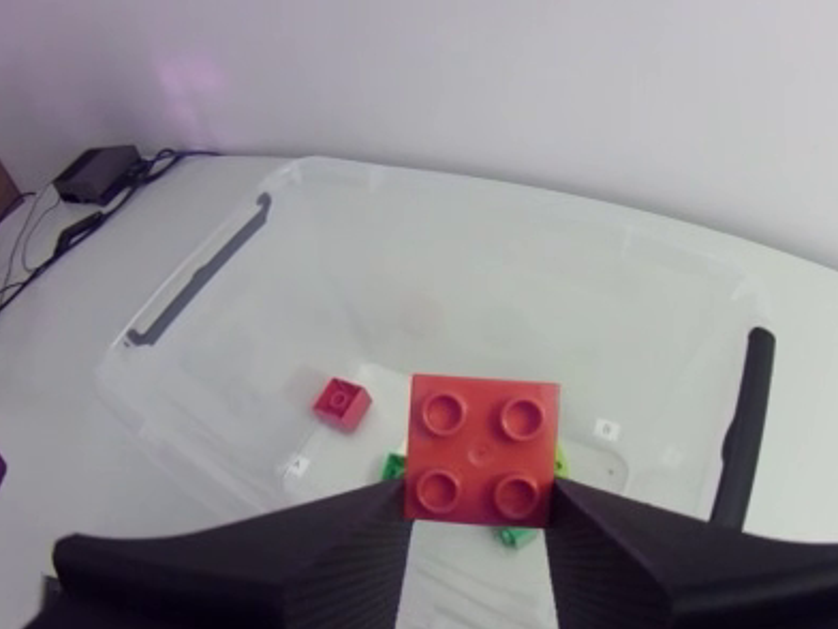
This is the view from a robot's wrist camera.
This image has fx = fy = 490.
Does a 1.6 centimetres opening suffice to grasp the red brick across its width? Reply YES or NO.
NO.
